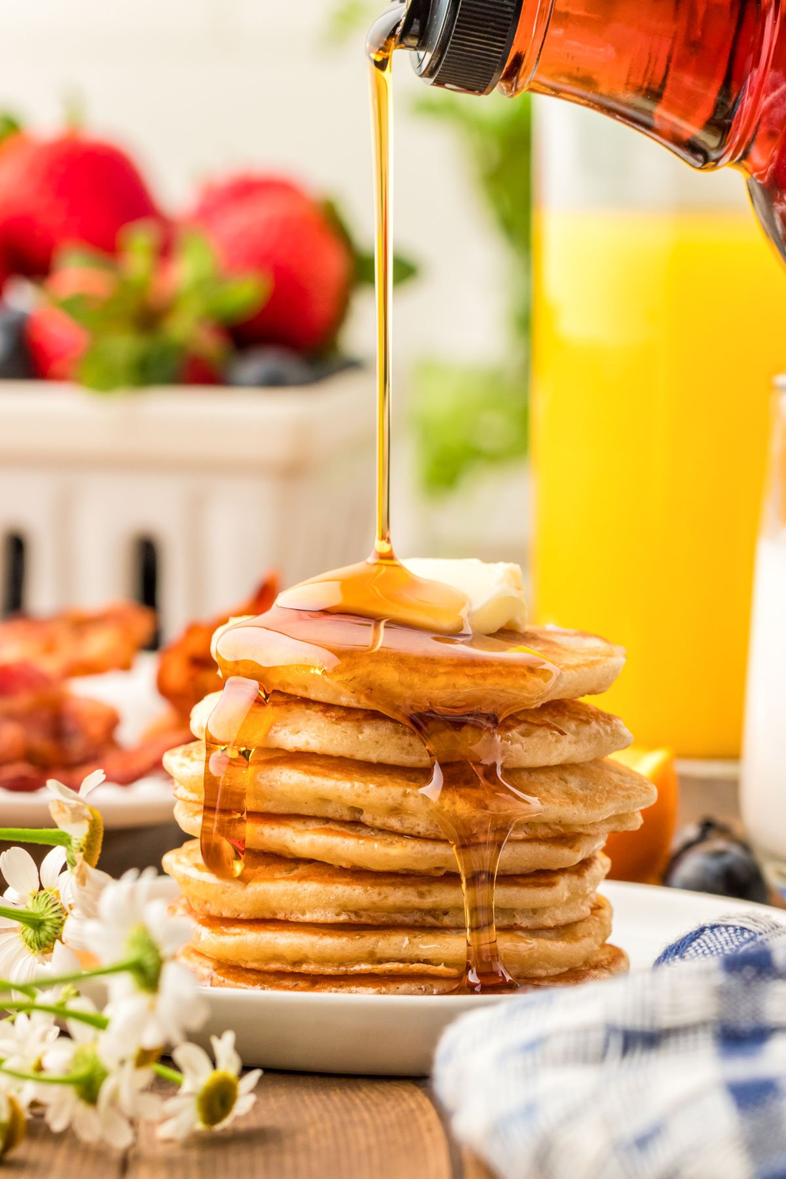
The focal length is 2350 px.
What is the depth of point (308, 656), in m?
0.457
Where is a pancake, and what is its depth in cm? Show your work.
Pixel: (404, 788)
Endpoints: (168, 770), (652, 802)
Apparent span = √((652 - 168)² + (802 - 770)²) = 485 px
True span ≈ 9.7 cm
Depth = focal length · true span / apparent span = 2350 · 9.7 / 485 = 47.0 cm
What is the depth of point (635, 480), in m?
0.766
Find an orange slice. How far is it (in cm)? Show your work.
Pixel: (655, 824)
Endpoints: (638, 881), (659, 748)
Apparent span = √((659 - 638)² + (881 - 748)²) = 135 px
True span ≈ 3.4 cm
Depth = focal length · true span / apparent span = 2350 · 3.4 / 135 = 59.2 cm
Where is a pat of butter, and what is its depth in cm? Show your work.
Pixel: (480, 589)
Endpoints: (414, 557), (527, 616)
Apparent span = √((527 - 414)² + (616 - 557)²) = 127 px
True span ≈ 2.6 cm
Depth = focal length · true span / apparent span = 2350 · 2.6 / 127 = 48.1 cm
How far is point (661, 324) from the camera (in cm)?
75.6
